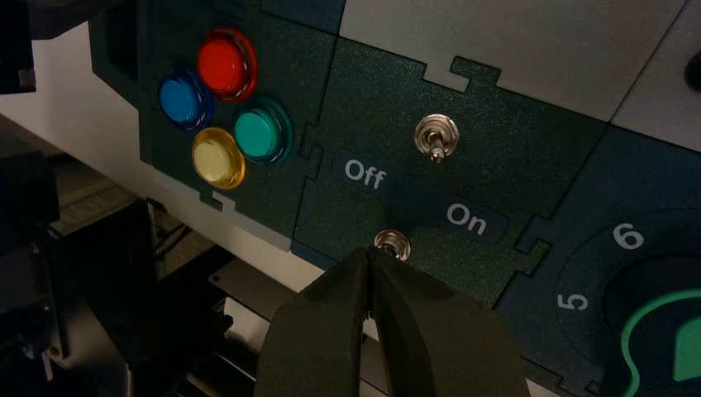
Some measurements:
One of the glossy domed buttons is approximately 2.9 cm in width.
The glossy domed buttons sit 15.4 cm from the camera.
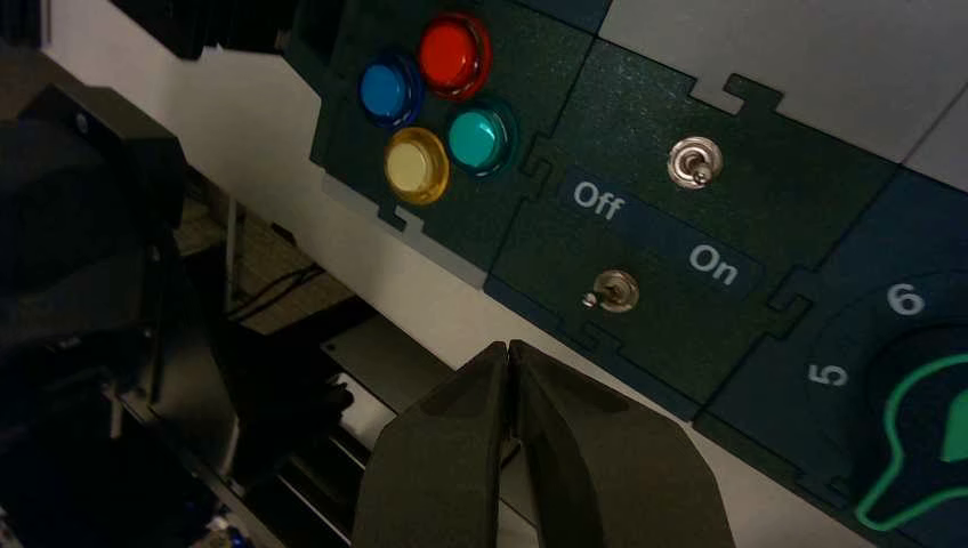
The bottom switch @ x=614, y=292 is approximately 1.7 cm in width.
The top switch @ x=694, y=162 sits 16.3 cm from the camera.
